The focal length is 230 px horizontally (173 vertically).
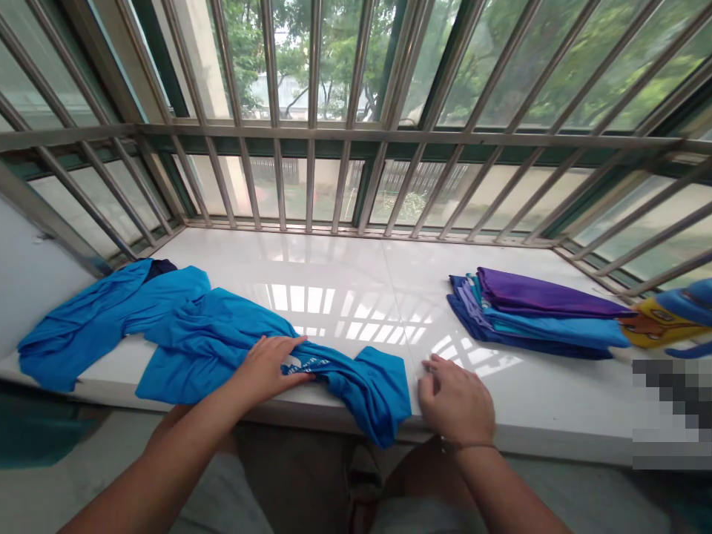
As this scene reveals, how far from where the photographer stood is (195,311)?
46.8 centimetres

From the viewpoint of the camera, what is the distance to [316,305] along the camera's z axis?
4.572 feet

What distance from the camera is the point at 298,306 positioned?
141.3cm

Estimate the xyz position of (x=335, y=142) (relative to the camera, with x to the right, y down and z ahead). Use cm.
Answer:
(-6.2, -47.5, 64.7)

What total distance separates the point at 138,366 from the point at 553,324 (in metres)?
0.851

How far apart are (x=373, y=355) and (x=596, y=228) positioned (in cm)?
100.7

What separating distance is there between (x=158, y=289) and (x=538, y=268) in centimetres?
125.4

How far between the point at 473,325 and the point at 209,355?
1.898ft

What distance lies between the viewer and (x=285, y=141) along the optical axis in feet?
1.999

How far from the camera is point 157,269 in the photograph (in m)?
0.553

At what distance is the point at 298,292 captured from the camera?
1.277m

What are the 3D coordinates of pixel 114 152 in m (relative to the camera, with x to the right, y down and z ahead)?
(-0.638, -0.405, 0.480)

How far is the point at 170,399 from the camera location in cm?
36.3

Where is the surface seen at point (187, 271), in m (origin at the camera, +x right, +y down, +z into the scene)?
(-0.486, 0.021, 0.585)

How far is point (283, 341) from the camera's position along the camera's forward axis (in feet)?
1.396

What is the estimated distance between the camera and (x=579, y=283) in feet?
2.907
